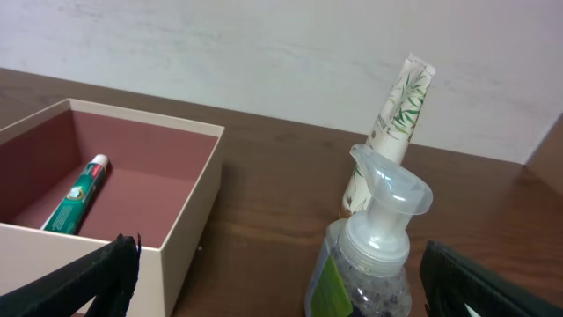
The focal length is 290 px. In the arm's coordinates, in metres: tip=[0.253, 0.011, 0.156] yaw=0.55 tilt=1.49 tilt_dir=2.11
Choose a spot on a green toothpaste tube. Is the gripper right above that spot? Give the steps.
Green toothpaste tube: at (63, 221)
Spot straight below the gripper: below the image
Offset right in the image ≈ -0.196 m
Offset up in the image ≈ 0.144 m
Image right, in the arm's axes = (cos(yaw), sin(yaw)) = (cos(0.55), sin(0.55)) = (0.853, 0.523)
Image up, in the arm's axes = (-sin(yaw), cos(yaw)) = (-0.523, 0.853)
Move = offset right × image right + offset up × image up = -0.196 × (0.853, 0.523) + 0.144 × (-0.523, 0.853) = (-0.242, 0.020) m
Goal = tip + move = (0.253, 0.011) + (-0.242, 0.020) = (0.011, 0.031) m
Distance to move = √((-0.242)² + 0.020²) = 0.243 m
Lined up (within 0.02 m)? 0.243 ≥ 0.02, so no
